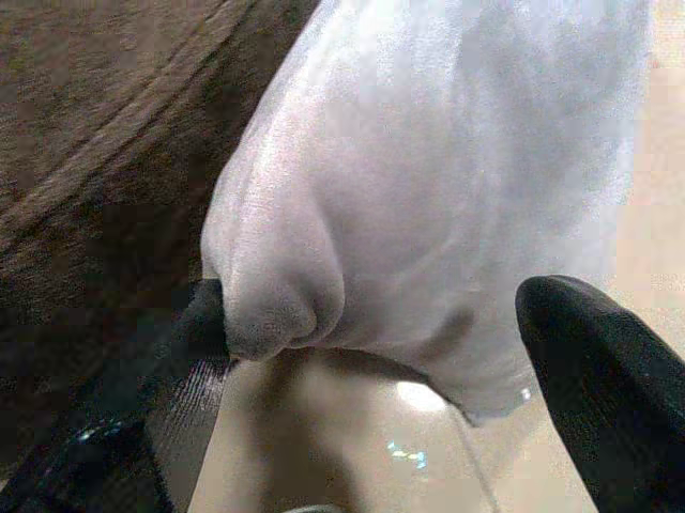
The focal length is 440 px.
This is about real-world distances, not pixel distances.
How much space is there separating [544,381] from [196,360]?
0.235 ft

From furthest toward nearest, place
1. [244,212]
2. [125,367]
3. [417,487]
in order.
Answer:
[417,487] → [244,212] → [125,367]

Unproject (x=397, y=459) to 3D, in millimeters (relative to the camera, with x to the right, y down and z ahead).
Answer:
(47, 179, 386)

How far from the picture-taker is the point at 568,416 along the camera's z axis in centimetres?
8.2

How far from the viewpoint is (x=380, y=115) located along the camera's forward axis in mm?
100

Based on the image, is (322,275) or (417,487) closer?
(322,275)

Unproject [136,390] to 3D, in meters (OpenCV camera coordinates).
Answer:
(-0.029, 0.019, 0.062)

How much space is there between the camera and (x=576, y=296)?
0.276ft

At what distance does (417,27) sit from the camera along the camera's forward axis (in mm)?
108

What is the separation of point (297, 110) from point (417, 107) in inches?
1.18

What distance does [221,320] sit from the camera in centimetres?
8.8

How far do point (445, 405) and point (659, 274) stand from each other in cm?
24.1

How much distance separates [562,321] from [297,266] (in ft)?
0.173

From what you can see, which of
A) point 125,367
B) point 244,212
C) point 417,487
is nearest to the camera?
point 125,367

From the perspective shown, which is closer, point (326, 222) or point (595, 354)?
point (595, 354)

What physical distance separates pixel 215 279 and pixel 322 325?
0.089 ft

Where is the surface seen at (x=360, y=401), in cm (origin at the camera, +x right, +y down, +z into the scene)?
(1.4, 13.4, 40.3)

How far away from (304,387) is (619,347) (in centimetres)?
36.6

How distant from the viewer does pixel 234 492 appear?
0.382 m

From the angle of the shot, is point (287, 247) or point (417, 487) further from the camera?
point (417, 487)

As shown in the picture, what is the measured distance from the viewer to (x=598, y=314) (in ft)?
0.252

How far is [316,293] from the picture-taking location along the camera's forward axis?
0.095m

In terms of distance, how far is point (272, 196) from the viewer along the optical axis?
88 mm
